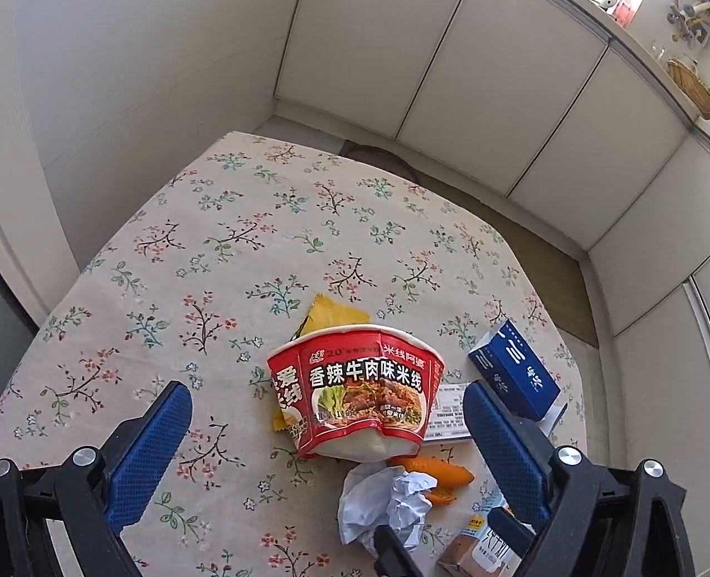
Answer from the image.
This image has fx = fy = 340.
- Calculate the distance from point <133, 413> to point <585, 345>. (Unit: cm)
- It comes to 110.4 cm.
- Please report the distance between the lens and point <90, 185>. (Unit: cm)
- That's 36.6 cm.
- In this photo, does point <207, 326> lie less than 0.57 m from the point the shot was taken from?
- yes
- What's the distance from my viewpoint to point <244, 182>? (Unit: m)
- Its depth is about 0.392 m.
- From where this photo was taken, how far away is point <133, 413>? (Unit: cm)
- I'd estimate 21.2 cm.
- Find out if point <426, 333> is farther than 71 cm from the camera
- no
